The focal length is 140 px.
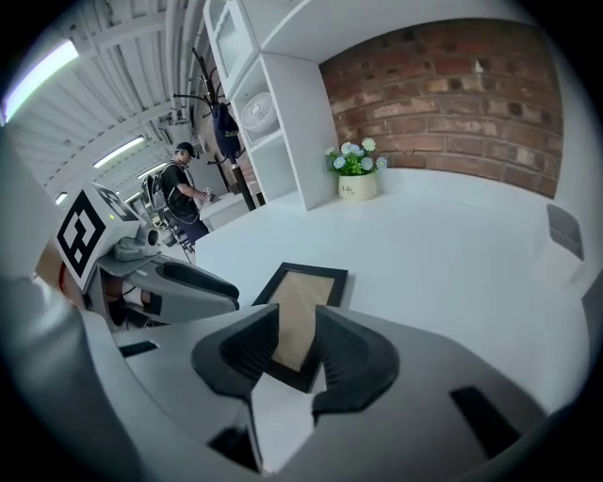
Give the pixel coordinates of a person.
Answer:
(184, 193)

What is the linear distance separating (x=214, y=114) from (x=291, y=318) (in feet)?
3.196

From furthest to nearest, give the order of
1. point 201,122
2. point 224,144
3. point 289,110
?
point 201,122 > point 224,144 > point 289,110

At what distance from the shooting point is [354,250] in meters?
0.246

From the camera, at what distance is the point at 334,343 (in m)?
0.079

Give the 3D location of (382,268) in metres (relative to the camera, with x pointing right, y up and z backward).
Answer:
(0.125, -0.048, -0.195)

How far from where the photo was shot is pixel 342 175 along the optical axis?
16.85 inches

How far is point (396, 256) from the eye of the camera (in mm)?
205

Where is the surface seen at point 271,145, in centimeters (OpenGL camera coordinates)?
(-11.1, 36.8, -51.0)

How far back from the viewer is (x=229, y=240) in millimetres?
431

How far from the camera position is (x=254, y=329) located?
0.072m

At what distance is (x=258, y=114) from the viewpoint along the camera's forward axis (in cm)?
38.4

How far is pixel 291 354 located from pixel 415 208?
401 mm

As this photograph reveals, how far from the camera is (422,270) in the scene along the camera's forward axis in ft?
0.545

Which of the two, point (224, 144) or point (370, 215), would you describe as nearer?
point (370, 215)

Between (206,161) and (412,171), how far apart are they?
109.57 inches

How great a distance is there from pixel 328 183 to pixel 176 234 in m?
3.219

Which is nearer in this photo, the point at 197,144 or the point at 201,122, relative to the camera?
the point at 201,122
